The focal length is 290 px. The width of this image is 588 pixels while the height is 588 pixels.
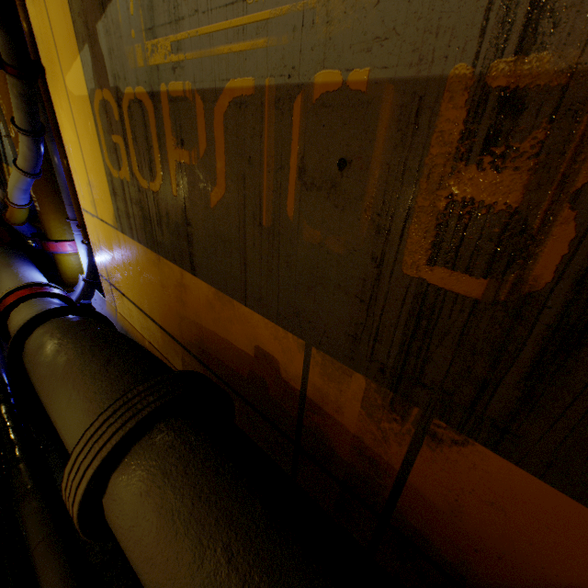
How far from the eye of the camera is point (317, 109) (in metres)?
1.36

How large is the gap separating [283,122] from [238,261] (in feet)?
3.19

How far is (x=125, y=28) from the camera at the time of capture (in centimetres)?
217

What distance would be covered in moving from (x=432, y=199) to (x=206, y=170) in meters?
1.55

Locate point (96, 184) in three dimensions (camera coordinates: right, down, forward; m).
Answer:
(-2.42, -1.35, 3.61)

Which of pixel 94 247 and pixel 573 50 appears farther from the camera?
pixel 94 247

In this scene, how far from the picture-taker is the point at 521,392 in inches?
45.6

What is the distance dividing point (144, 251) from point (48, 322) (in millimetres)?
1156

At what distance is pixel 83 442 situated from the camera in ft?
4.77

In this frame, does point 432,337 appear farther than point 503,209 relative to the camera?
Yes

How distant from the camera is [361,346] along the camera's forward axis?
5.34 feet

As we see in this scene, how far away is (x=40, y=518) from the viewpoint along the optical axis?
7.71 ft

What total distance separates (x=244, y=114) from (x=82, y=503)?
2133 mm

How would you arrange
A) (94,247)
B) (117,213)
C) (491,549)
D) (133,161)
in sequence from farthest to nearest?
(94,247) → (117,213) → (133,161) → (491,549)

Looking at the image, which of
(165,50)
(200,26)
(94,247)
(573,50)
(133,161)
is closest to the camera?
(573,50)

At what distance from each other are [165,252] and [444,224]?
2565 millimetres

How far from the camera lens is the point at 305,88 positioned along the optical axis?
4.48 ft

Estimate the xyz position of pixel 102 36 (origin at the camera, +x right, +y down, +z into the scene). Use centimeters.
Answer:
(-158, -212, 242)

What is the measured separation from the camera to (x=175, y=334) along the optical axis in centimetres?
346

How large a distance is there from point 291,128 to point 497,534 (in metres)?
2.24

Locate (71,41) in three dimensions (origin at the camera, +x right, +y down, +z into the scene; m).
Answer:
(-2.16, -2.44, 2.84)

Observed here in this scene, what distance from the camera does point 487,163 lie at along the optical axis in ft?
3.29

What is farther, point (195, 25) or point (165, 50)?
point (165, 50)
